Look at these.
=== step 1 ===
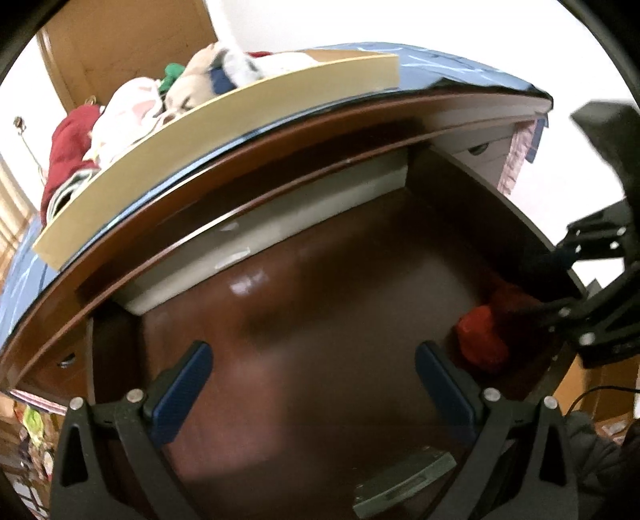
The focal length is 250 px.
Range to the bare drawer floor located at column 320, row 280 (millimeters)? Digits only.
242
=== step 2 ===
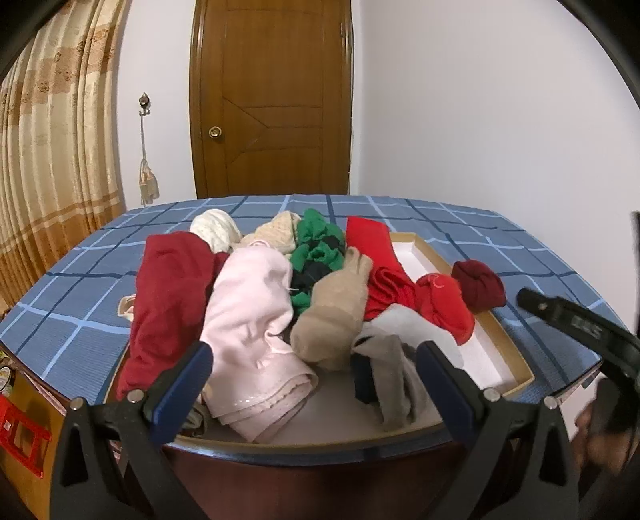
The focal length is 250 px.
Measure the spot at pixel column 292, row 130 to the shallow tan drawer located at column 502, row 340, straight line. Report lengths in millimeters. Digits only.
1358
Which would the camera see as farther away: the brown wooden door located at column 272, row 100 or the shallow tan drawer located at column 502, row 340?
brown wooden door
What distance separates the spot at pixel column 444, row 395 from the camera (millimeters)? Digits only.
74
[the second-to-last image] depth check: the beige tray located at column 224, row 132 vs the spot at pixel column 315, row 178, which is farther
spot at pixel column 315, row 178
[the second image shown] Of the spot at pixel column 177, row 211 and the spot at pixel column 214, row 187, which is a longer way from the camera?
spot at pixel column 214, row 187
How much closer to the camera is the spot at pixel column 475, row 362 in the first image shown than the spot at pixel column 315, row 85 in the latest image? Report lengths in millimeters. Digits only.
914
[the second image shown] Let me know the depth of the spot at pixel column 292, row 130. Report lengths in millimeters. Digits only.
1183
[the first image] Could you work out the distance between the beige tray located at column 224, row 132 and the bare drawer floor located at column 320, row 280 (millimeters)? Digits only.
162
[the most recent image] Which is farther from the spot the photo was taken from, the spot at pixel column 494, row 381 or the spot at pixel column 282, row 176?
spot at pixel column 282, row 176
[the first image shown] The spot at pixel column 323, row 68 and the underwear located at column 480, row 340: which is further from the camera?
underwear located at column 480, row 340
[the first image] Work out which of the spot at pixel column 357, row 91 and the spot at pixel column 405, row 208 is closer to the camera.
spot at pixel column 357, row 91
